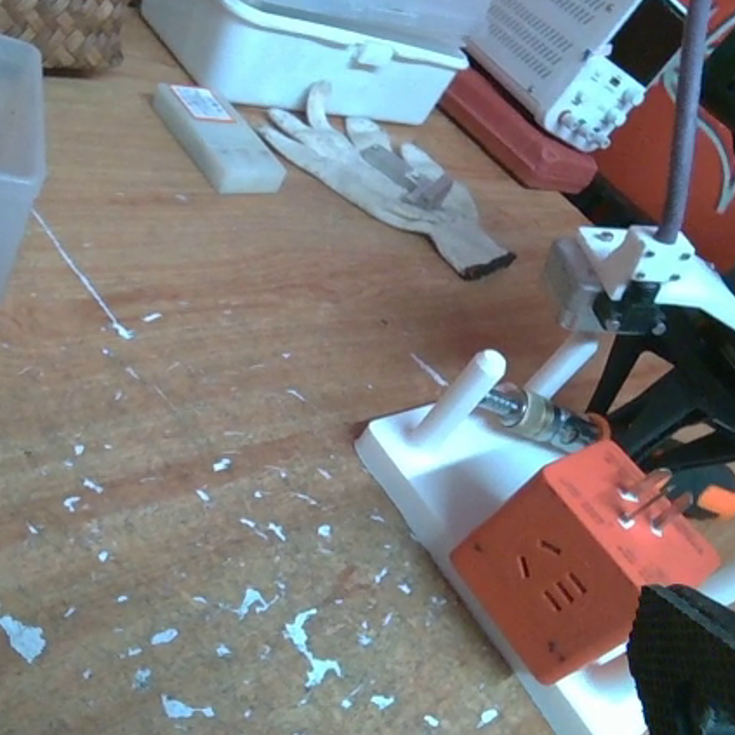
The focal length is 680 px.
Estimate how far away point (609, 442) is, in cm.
26.7
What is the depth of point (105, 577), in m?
0.224
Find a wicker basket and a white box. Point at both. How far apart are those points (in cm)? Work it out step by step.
Wicker basket: at (63, 4), depth ≈ 38.5 cm
White box: at (259, 59), depth ≈ 48.7 cm
Difference in the image plane ≈ 10.8 cm
Depth difference = 48.7 - 38.5 = 10.2 cm
Distance = sqrt(difference in the image plane^2 + depth difference^2) = sqrt(10.8^2 + 10.2^2) = 14.9 cm
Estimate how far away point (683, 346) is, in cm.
29.7
